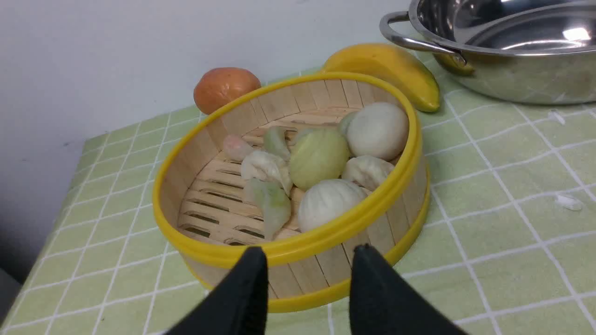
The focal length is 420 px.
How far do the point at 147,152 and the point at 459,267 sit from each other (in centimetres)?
39.6

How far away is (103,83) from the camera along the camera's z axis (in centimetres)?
56.2

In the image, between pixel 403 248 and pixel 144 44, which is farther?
pixel 144 44

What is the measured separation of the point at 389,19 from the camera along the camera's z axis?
16.21 inches

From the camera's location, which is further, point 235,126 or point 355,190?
point 235,126

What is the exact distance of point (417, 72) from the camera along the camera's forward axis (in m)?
0.41

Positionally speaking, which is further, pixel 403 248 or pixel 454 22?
pixel 454 22

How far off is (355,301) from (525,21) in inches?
18.74

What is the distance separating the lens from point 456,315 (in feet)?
0.83

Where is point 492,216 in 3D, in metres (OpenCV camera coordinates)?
(0.136, 0.031, 0.299)

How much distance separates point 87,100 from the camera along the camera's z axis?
576 mm

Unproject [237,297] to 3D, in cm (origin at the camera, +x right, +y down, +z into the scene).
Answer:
(-1.3, 2.6, 8.7)

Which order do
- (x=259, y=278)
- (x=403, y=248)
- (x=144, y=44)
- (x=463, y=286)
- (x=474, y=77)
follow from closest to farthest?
(x=259, y=278) → (x=463, y=286) → (x=403, y=248) → (x=474, y=77) → (x=144, y=44)

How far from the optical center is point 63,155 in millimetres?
628

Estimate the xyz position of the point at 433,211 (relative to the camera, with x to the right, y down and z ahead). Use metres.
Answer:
(0.101, 0.030, 0.318)

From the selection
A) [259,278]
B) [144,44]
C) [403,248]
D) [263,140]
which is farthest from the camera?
[144,44]

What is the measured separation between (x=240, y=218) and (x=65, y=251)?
20.0cm

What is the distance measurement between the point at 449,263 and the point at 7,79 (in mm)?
576

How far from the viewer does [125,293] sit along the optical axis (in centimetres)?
35.0

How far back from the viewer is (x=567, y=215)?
11.08 inches

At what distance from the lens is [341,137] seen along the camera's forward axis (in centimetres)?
32.8

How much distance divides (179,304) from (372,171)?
179 millimetres

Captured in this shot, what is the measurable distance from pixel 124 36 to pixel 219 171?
248 millimetres
